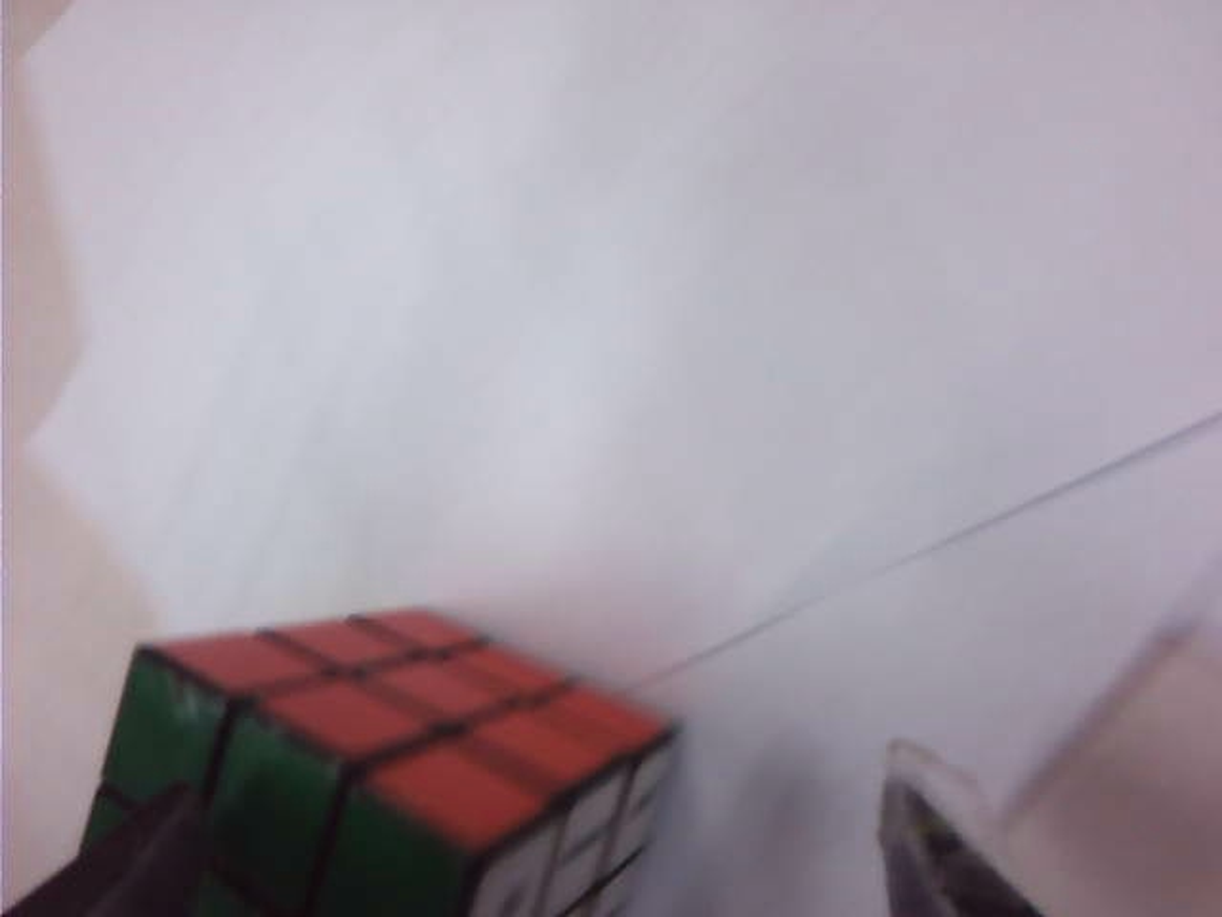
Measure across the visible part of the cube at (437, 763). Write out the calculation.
True size ≈ 7.7 cm
Edge pixels: (105, 763), (665, 763)
Size in pixels = 665 - 105 = 560 px
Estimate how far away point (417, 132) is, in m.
0.17
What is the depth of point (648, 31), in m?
0.15
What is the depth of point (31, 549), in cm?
21.6
